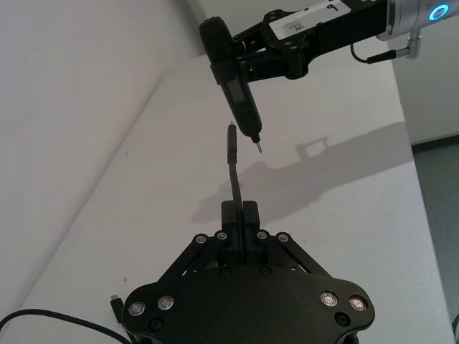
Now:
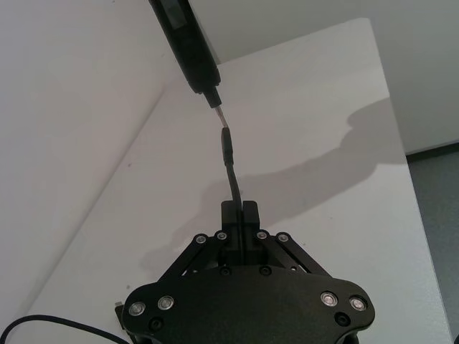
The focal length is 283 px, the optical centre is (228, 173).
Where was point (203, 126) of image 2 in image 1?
[202, 116]
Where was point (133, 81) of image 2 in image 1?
[130, 67]
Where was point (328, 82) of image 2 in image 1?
[331, 71]
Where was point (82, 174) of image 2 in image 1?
[77, 164]
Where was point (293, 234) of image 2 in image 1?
[292, 234]
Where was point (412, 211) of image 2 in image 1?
[416, 210]
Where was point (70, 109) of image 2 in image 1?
[65, 96]
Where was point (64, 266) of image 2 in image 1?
[60, 259]
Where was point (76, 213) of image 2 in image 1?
[72, 204]
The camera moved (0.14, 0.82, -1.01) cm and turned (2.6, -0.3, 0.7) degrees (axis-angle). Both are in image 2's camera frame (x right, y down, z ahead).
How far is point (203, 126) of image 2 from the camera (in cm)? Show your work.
Same point in image 1: (202, 116)
Lens distortion: small
Corrected for the turn = (202, 116) rotated by (-2.6, 0.3, -0.7) degrees = (203, 130)
Parallax in y = 130 - 126 = 4 px, too small to triangulate
Depth by eye ~ 55.6 cm
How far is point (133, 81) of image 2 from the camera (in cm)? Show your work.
Same point in image 1: (130, 67)
Lens distortion: small
Corrected for the turn = (130, 67) rotated by (-2.6, 0.3, -0.7) degrees = (132, 83)
Parallax in y = 83 - 81 = 2 px, too small to triangulate
Depth by eye ~ 65.4 cm
